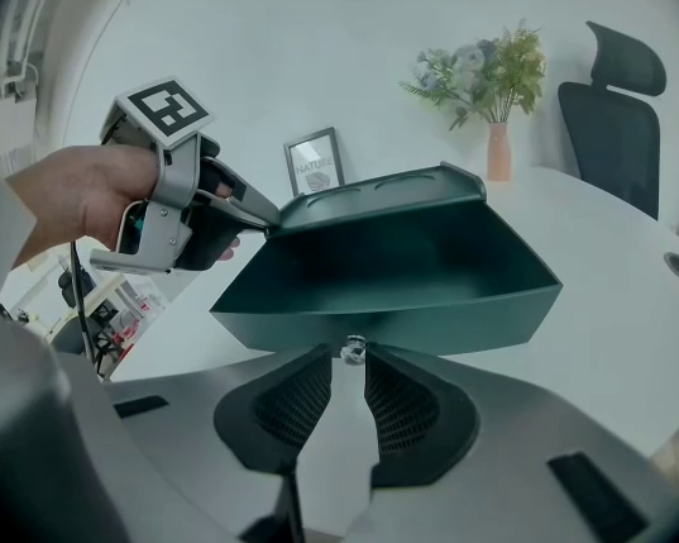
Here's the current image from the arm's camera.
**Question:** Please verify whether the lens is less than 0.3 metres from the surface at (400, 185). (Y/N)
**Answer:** Y.

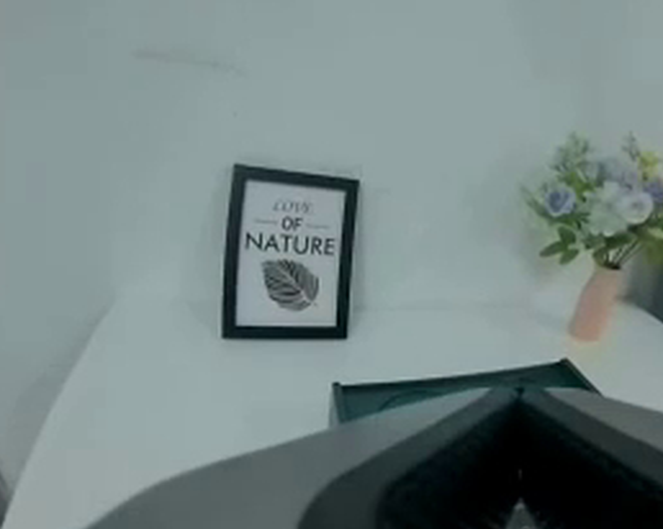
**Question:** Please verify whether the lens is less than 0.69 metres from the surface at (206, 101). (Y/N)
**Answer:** Y.

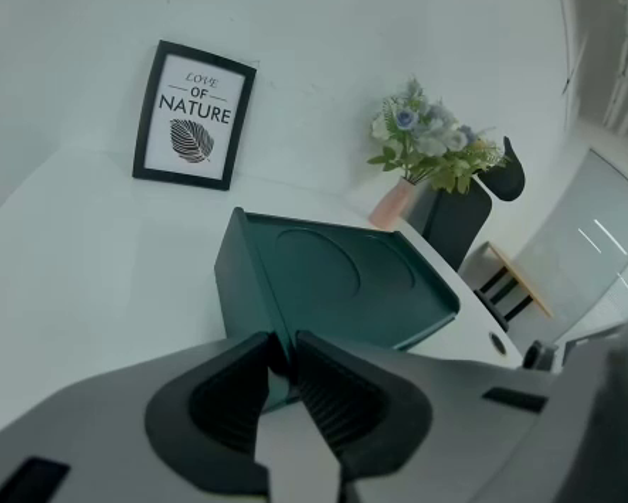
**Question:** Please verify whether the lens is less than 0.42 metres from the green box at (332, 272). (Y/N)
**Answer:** Y.

